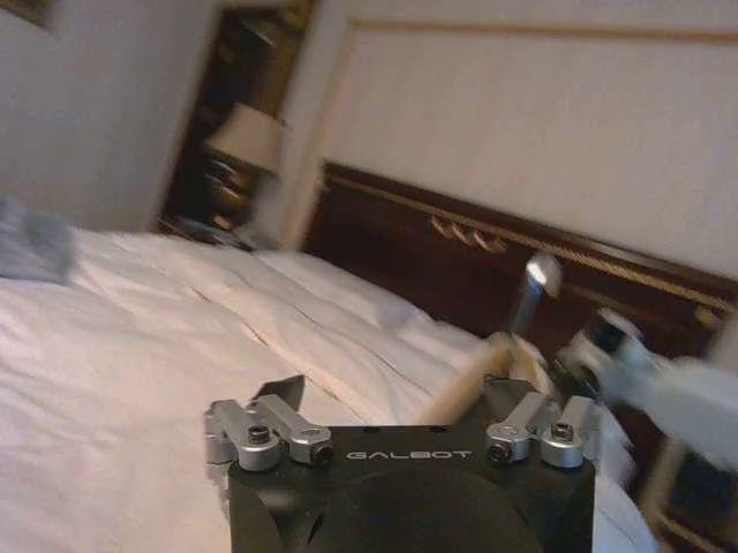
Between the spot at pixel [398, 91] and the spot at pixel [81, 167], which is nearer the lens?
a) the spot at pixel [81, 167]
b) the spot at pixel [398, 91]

b)

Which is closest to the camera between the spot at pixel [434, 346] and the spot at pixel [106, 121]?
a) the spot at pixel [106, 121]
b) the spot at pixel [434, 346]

b)

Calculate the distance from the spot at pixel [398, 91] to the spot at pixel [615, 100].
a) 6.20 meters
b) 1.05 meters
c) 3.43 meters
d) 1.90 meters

b)

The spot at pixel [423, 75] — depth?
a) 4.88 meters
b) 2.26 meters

b)

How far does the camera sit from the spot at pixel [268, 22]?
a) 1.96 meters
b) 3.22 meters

b)

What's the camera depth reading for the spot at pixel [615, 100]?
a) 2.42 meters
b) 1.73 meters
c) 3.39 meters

b)

